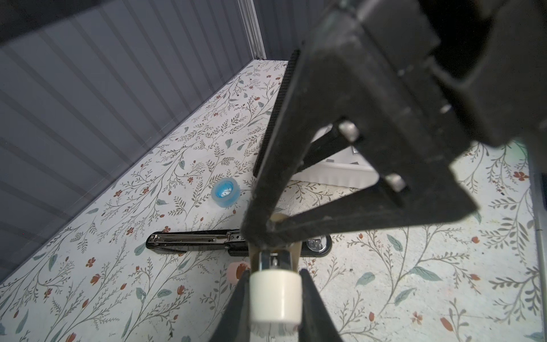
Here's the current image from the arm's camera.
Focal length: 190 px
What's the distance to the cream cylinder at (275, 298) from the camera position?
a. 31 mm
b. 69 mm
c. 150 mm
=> b. 69 mm
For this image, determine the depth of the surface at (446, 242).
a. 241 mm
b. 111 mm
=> a. 241 mm
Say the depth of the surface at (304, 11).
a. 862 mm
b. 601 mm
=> b. 601 mm
